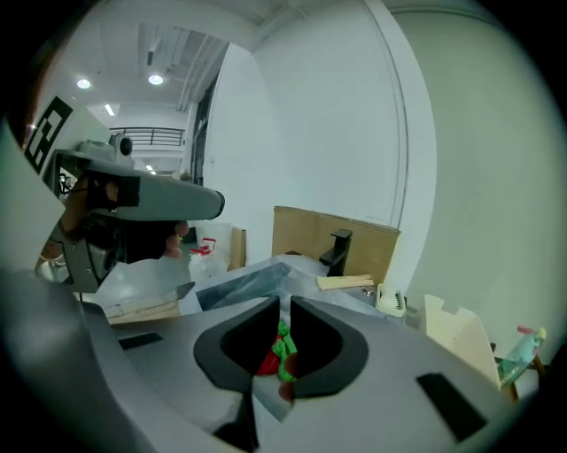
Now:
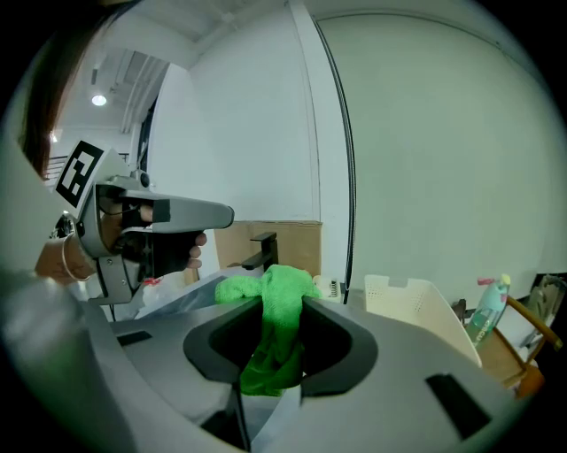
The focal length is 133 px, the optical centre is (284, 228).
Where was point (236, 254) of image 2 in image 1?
[294, 243]
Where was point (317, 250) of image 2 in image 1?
[388, 258]
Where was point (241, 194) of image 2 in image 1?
[312, 184]
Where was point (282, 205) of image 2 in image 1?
[358, 204]
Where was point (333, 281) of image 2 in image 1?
[396, 293]
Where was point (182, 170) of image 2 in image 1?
[245, 151]
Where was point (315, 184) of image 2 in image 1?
[400, 189]
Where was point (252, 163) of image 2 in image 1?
[330, 154]
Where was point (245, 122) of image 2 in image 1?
[324, 110]
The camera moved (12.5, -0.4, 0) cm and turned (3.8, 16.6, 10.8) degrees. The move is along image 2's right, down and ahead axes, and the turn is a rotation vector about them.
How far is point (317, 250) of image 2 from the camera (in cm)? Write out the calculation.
Match in image 1: (388, 258)
Lens distortion: too large to triangulate
Depth ≈ 45.4 cm
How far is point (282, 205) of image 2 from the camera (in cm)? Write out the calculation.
Match in image 1: (358, 204)
Lens distortion: too large to triangulate
Depth ≈ 53.0 cm
